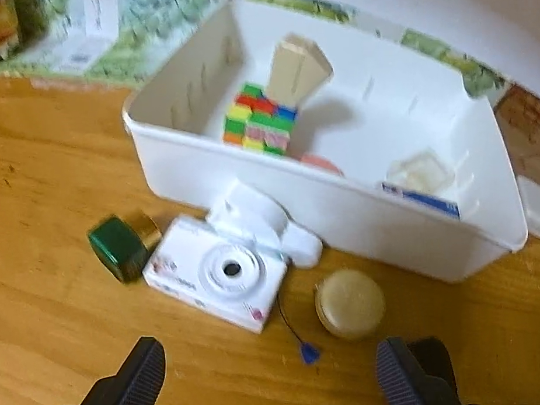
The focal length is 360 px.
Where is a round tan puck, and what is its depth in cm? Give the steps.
Location: (349, 303)
Edge pixels: (332, 272), (368, 336)
Size in pixels = sqrt((368 - 332)**2 + (336 - 272)**2) = 73 px
Real size ~ 5.4 cm
Depth = focal length * real size / size in pixels = 360 * 5.4 / 73 = 26.6 cm
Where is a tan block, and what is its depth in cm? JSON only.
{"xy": [299, 69], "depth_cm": 25.1}
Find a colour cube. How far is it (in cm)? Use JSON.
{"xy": [262, 125], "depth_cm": 27.1}
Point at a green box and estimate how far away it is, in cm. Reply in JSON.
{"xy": [118, 241], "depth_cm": 22.2}
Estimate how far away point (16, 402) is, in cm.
18.8
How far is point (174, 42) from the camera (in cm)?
40.8
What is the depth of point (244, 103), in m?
0.28
